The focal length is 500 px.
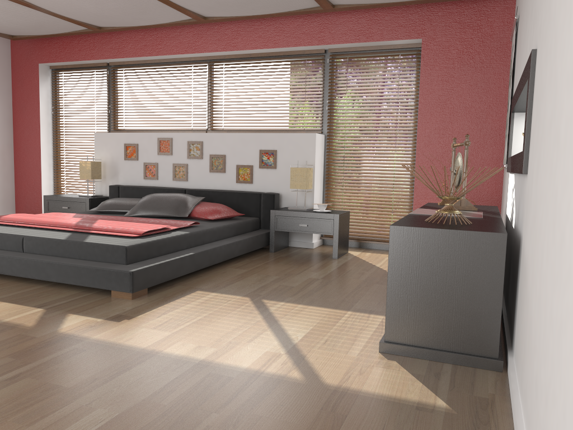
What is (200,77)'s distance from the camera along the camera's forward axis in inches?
231

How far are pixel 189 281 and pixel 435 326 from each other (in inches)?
76.6

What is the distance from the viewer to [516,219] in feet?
8.29

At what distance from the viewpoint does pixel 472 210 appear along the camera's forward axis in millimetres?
3226

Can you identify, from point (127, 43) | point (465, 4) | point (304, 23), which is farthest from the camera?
point (127, 43)

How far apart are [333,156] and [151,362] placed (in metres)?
3.59

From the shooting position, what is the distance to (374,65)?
516 centimetres

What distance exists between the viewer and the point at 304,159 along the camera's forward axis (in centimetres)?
518

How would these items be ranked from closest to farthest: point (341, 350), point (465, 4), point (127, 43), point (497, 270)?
point (497, 270) < point (341, 350) < point (465, 4) < point (127, 43)

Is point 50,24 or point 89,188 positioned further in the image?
point 89,188

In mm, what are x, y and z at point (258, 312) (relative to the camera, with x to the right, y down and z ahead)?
(-164, 575, 2938)

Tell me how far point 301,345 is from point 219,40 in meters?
4.14

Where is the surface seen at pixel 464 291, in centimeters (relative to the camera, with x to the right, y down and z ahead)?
(79, 34, 221)

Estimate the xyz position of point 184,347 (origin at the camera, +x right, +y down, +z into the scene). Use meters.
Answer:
(-0.48, 0.63, 2.35)

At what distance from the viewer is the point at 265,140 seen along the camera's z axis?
5318mm

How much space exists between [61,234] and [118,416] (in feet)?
7.62

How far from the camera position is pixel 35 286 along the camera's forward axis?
339cm

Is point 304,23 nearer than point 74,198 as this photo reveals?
Yes

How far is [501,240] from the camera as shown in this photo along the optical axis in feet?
7.00

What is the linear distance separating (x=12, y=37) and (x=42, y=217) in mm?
3287

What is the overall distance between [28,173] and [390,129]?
489 centimetres

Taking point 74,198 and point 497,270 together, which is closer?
point 497,270

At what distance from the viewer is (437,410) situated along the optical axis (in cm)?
181
